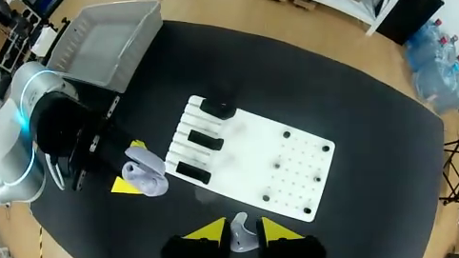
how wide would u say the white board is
15.6 centimetres
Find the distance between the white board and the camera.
35.8 centimetres
